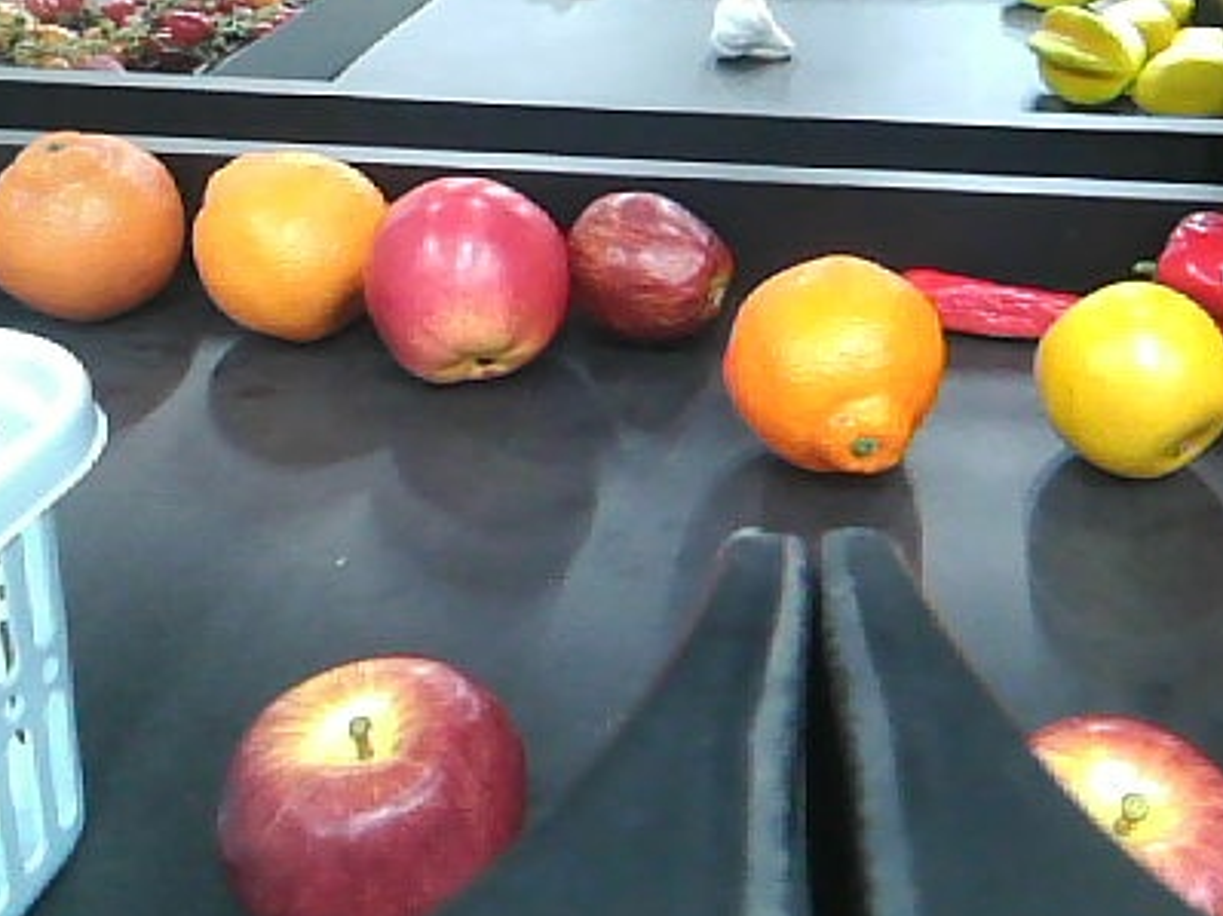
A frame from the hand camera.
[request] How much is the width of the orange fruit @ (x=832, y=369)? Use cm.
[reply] 9.1 cm
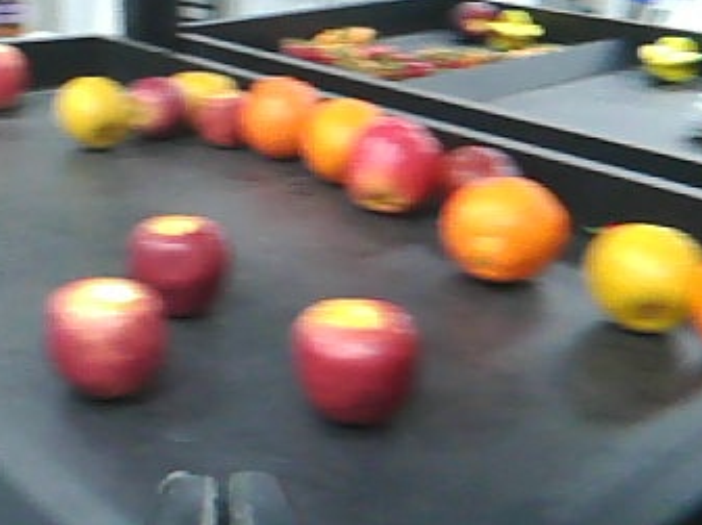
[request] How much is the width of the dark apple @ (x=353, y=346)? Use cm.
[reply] 7.7 cm
